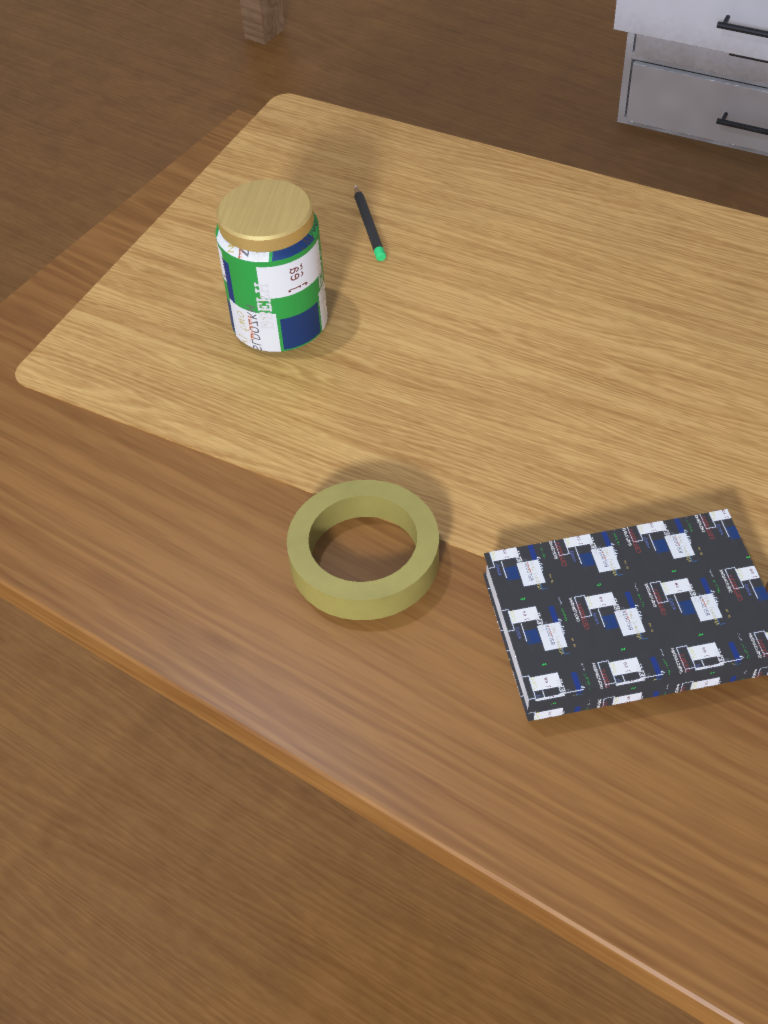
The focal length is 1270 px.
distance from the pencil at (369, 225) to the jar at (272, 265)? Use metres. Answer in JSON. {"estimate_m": 0.189}
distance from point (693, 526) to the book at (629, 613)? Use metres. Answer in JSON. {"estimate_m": 0.089}
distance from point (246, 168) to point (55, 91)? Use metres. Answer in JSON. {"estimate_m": 1.830}
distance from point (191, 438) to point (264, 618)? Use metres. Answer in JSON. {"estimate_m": 0.181}
